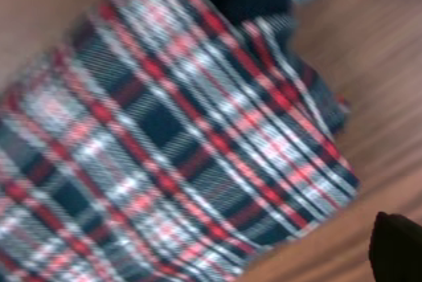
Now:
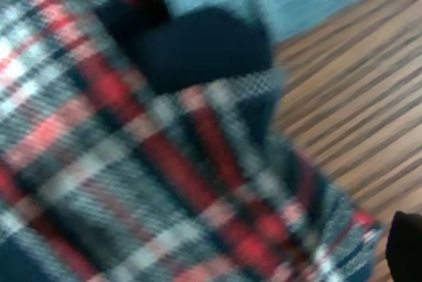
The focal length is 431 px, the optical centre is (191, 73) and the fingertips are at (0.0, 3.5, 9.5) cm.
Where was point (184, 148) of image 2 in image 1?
[247, 51]
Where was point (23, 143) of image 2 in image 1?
[170, 50]
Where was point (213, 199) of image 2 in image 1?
[263, 77]
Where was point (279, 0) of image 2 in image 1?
out of view
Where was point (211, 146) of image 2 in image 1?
[260, 50]
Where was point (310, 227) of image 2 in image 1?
[308, 92]
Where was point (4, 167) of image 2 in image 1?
[159, 62]
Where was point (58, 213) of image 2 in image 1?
[186, 84]
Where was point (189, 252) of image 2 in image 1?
[250, 102]
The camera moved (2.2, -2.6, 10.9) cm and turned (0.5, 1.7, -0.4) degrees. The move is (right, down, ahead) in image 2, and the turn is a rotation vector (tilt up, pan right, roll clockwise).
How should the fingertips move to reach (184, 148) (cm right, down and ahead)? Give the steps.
Match in image 1: (247, 51)
Lens distortion: small
With the camera's turn undone = (247, 51) rotated by (-0.5, -1.7, 0.4) degrees = (234, 55)
Shift in y = 55 − 148 = -93 px
Pixels from centre = 55 − 73 = -18 px
Depth = (focal length × move down − pixels from centre × move ahead) ÷ shift = (431 × (-2.6) − (-18) × 10.9) ÷ (-93) = (-1120.6 − (-196.2)) ÷ (-93) = -924.4 ÷ (-93) = 9.9 cm
Right of the camera = (x − centre x) × depth ÷ focal length = (184 − 191) × 9.9 ÷ 431 = -0.2 cm
Down from the camera = (y − centre y) × depth ÷ focal length = (148 − 73) × 9.9 ÷ 431 = 1.7 cm
From the fingertips = (right, down, depth) − fingertips = (-0.2, 1.7, 9.9) − (0.0, 3.5, 9.5) = (-0.2, -1.8, 0.4) cm
Between the fingers? maybe
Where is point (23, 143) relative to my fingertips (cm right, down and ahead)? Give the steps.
Match in image 1: (170, 50)
Lens distortion: small
With the camera's turn undone = (170, 50) rotated by (-0.5, -1.7, 0.4) degrees = (157, 54)
Shift in x = 157 − 23 = 134 px
Pixels from centre = 157 − 191 = -34 px
Depth = (focal length × move right − pixels from centre × move ahead) ÷ shift = (431 × 2.2 − (-34) × 10.9) ÷ 134 = (948.2 − (-370.6)) ÷ 134 = 1318.8 ÷ 134 = 9.8 cm
Right of the camera = (x − centre x) × depth ÷ focal length = (23 − 191) × 9.8 ÷ 431 = -3.8 cm
Down from the camera = (y − centre y) × depth ÷ focal length = (143 − 73) × 9.8 ÷ 431 = 1.6 cm
From the fingertips = (right, down, depth) − fingertips = (-3.8, 1.6, 9.8) − (0.0, 3.5, 9.5) = (-3.8, -1.9, 0.3) cm
Between the fingers? maybe
